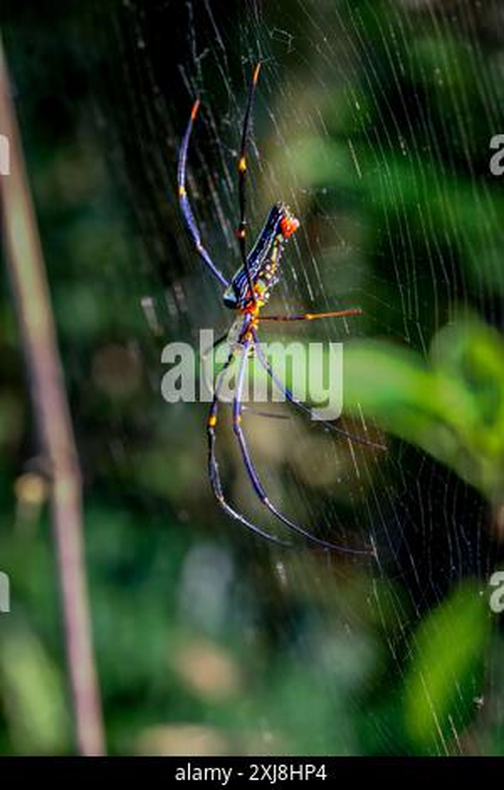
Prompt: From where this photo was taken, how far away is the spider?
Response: 432 millimetres

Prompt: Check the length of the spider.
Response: 140 millimetres

